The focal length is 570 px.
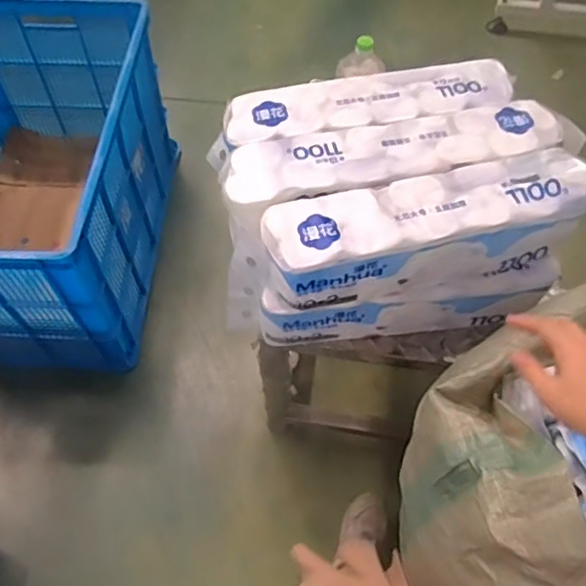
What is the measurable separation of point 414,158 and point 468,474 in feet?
1.38

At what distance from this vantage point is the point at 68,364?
1.35m

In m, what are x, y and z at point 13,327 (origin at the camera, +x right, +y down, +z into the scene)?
(-0.623, 0.077, 1.265)

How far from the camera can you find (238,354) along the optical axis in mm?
1415

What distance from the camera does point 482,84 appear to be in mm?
880

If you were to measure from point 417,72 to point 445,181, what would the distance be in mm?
234

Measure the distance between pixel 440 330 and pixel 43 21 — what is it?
4.213 feet

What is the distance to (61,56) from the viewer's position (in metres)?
1.55

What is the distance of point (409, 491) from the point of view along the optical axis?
34.24 inches

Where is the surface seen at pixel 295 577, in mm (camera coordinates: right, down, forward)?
(6, 578, 1183)

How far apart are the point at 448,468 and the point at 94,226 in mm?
818

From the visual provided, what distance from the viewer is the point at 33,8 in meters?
1.42

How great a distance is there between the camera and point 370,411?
1359 millimetres

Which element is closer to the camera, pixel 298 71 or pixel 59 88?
pixel 59 88

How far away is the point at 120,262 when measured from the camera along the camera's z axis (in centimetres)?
132.2

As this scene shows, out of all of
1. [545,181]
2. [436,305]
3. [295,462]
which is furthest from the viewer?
[295,462]

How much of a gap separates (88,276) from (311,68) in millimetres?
1394

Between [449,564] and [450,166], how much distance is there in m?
0.52

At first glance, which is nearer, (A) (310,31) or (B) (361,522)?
(B) (361,522)

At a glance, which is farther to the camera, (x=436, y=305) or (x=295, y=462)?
(x=295, y=462)

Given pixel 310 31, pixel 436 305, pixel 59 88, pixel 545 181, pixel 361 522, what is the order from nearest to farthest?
pixel 545 181
pixel 436 305
pixel 361 522
pixel 59 88
pixel 310 31

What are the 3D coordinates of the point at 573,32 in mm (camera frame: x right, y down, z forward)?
(986, -915, 1992)

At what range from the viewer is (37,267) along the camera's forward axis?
1.03m
